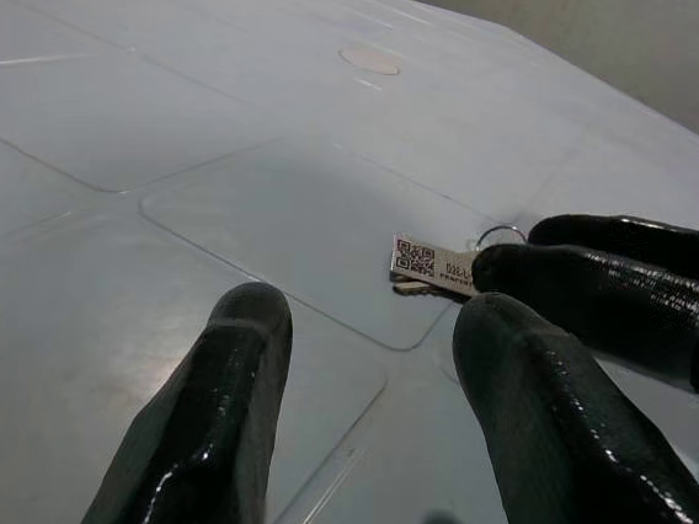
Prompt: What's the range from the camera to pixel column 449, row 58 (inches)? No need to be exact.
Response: 20 inches.

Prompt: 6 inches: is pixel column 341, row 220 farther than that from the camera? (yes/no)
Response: Yes.

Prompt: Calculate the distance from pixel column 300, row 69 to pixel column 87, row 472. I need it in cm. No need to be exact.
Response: 29 centimetres.

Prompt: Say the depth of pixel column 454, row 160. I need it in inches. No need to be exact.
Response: 11 inches.

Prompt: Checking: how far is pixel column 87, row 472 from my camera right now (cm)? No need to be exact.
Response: 10 centimetres.

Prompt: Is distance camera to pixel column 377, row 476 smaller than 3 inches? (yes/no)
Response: No.

